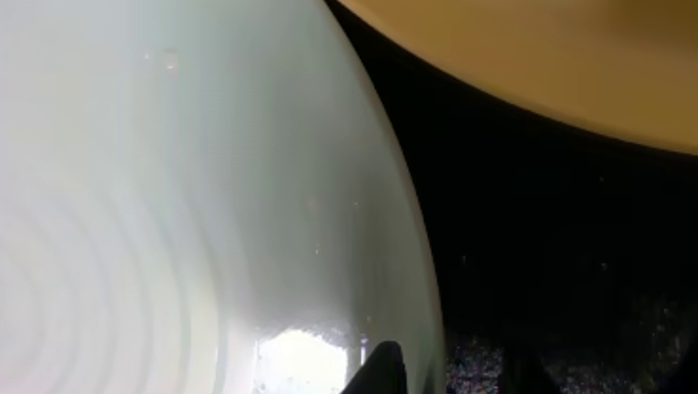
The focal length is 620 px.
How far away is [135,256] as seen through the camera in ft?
0.41

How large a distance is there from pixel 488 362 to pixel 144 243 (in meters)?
0.07

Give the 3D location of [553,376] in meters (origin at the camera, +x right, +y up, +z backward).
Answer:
(0.036, -0.031, -0.105)

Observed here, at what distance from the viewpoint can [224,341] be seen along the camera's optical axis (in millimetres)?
120

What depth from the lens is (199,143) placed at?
11.7 cm

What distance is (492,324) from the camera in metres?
0.11

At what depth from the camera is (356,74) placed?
0.333ft

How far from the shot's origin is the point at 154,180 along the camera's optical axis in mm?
121

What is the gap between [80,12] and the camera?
0.12m

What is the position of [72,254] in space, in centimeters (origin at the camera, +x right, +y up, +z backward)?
(-5.2, -1.1, -12.7)

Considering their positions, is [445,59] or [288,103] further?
[288,103]

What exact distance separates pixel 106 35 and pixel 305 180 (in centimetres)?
4.6

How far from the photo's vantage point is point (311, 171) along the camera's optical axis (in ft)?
0.36

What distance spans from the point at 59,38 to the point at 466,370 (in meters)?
0.10

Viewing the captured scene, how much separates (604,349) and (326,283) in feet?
0.16

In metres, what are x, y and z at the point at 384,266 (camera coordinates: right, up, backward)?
(0.007, -0.012, -0.106)

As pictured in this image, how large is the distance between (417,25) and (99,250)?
76mm

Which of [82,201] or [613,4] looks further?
[82,201]

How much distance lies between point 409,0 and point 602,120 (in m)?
0.03

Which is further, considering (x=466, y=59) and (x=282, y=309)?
(x=282, y=309)

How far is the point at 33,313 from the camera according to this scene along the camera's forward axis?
0.13 m
